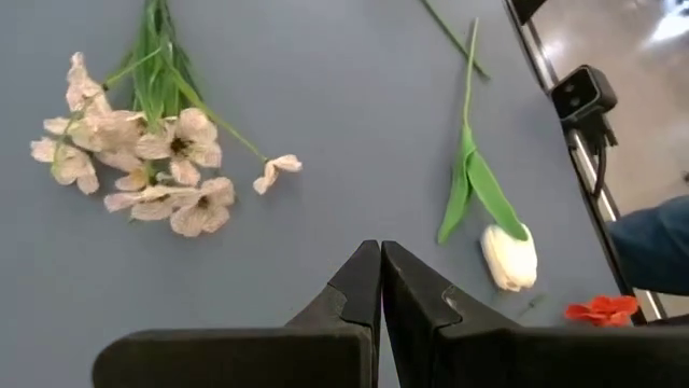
lens-to-pixel [504, 249] distance	22.9 cm
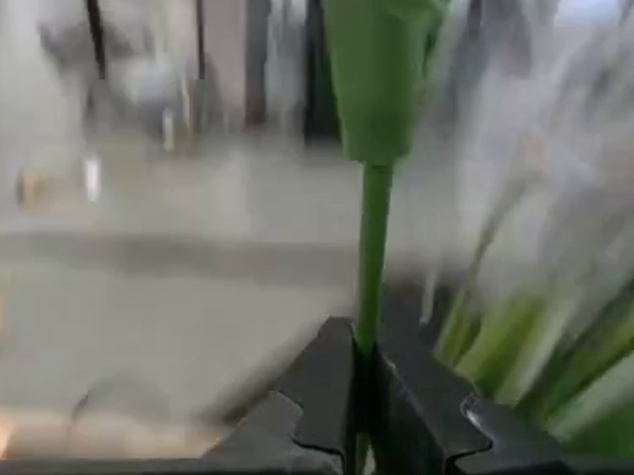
lens-to-pixel [134, 325] distance	150.5 cm
